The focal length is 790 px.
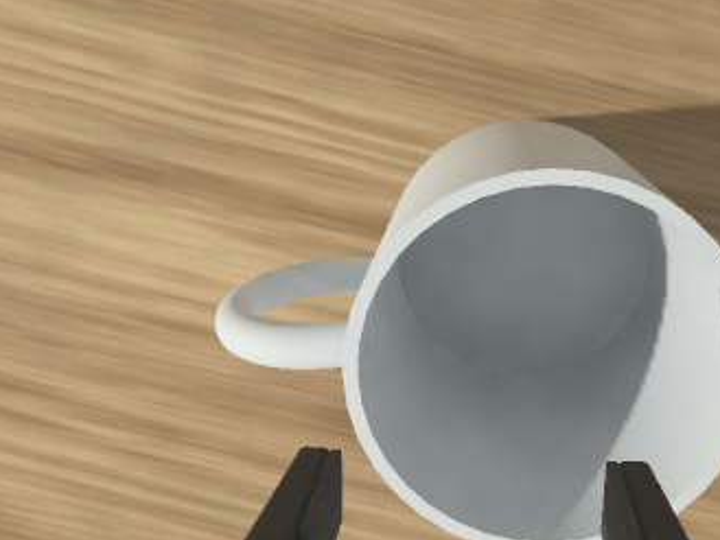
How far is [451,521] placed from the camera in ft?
0.548

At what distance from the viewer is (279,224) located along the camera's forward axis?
24.8cm

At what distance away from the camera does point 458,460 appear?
0.190 metres

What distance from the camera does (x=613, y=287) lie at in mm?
234

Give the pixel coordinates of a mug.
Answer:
(526, 339)

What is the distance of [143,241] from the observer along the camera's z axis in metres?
0.255

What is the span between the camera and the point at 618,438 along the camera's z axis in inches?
7.57

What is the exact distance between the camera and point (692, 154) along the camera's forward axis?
224 mm
